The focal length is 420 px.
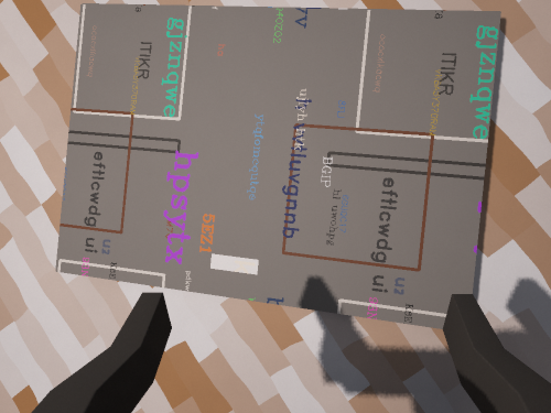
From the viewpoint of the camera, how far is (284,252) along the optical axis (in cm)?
23.1

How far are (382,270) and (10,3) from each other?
295 millimetres

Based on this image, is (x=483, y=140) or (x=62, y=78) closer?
(x=483, y=140)

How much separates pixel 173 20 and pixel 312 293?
0.175m

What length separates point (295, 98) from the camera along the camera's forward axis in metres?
0.228

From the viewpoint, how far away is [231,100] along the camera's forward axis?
237mm

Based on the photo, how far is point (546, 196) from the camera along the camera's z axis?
0.208 metres

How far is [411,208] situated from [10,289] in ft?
0.858

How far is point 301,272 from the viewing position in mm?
229

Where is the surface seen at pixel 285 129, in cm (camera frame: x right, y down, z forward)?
(0.6, -4.2, 23.0)

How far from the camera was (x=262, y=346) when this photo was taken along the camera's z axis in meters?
0.248

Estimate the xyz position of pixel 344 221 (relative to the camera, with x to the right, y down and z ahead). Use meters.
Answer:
(0.037, 0.008, 0.223)

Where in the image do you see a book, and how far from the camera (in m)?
[281,153], 0.231 m

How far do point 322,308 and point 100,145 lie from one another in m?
0.162

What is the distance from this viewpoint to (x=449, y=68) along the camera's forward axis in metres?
0.208

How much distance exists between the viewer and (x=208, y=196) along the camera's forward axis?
242 millimetres
